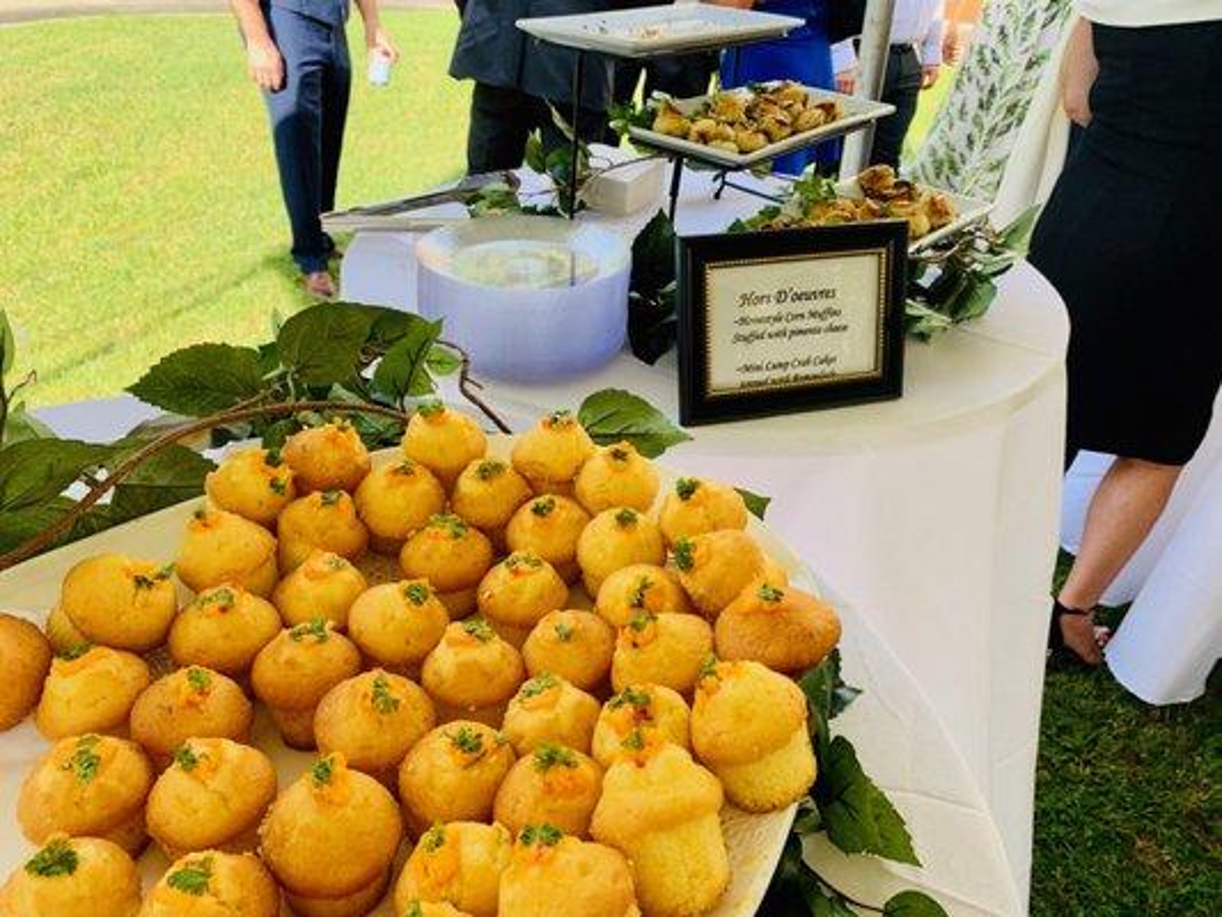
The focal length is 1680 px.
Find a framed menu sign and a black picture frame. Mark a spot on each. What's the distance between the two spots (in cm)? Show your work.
Framed menu sign: at (789, 319), depth ≈ 142.7 cm
Black picture frame: at (787, 255), depth ≈ 140.1 cm
Gap across the image ≈ 5.2 cm
Depth gap = 142.7 - 140.1 = 2.6 cm
Straight-line distance = √(gap across the image² + depth gap²) = √(5.2² + 2.6²) = 5.8 cm
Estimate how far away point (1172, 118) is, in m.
1.767
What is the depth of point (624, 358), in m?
1.522
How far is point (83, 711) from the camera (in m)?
0.994
